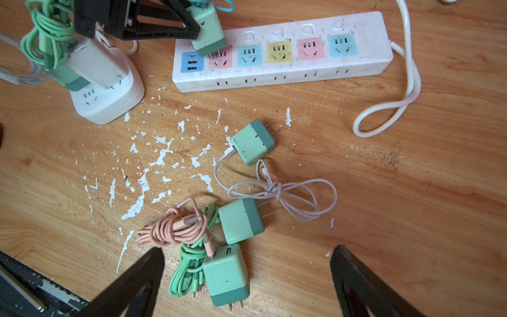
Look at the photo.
**From the viewpoint of someone looking back toward the camera, is the green charger plug right of the power strip?**
yes

**Which direction, left or right, is a sideways-moving arm going if it passes over the green charger plug before the power strip?**
right

